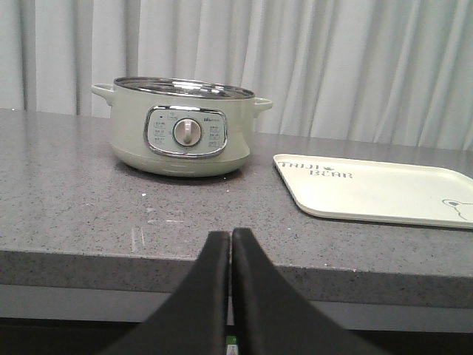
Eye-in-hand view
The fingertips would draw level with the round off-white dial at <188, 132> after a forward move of 39 cm.
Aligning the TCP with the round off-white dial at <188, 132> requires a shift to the left.
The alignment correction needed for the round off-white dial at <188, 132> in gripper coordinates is 5 cm left and 8 cm down.
